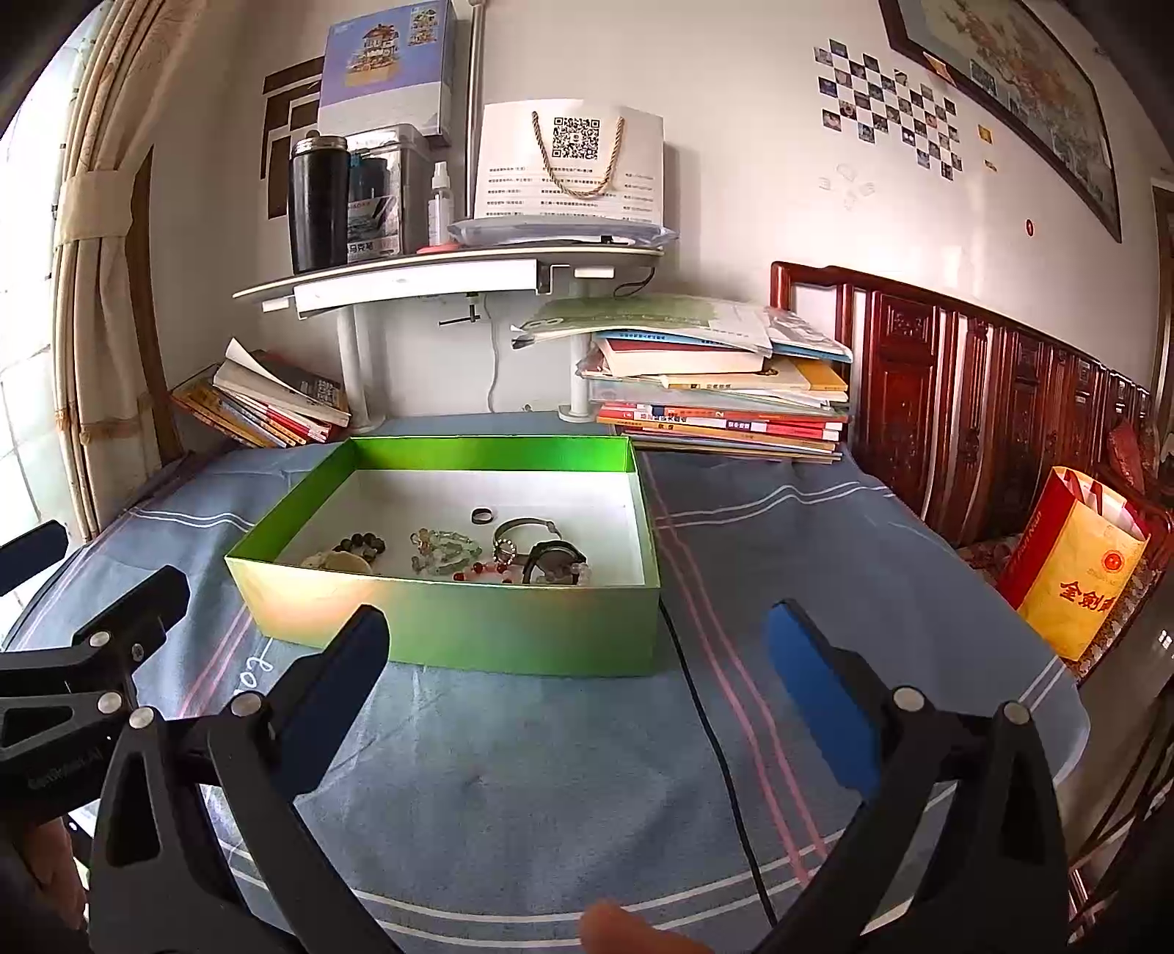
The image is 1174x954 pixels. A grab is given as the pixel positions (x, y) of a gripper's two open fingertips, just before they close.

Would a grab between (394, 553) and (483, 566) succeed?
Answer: No

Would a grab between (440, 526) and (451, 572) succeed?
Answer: Yes

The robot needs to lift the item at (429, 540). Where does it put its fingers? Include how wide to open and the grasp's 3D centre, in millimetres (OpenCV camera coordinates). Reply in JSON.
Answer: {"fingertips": [[403, 542], [489, 555]], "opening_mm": 80, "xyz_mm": [-112, 59, 357]}

